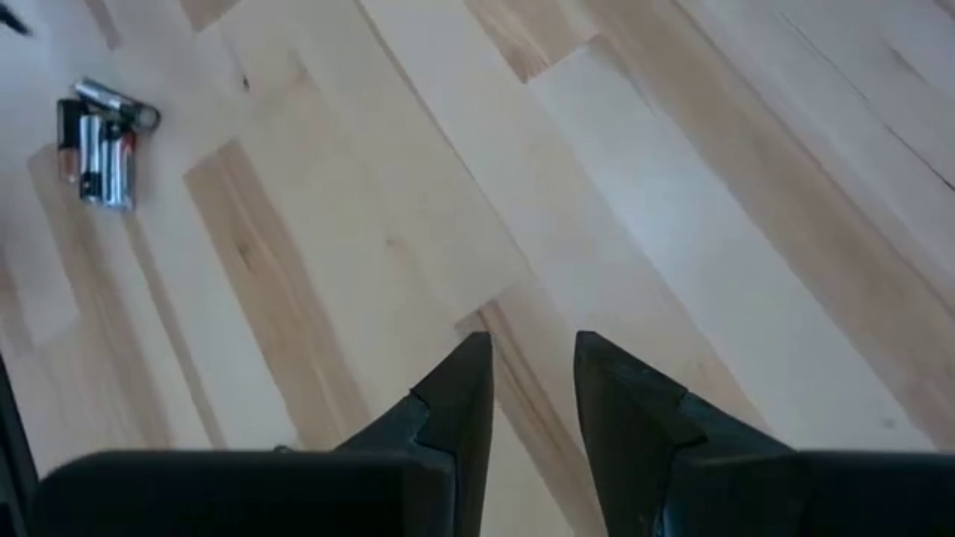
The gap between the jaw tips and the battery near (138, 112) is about 27.6 centimetres.
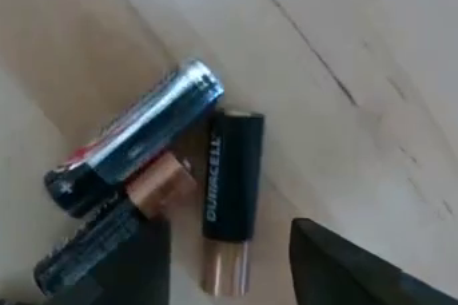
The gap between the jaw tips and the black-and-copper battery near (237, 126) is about 2.8 centimetres.
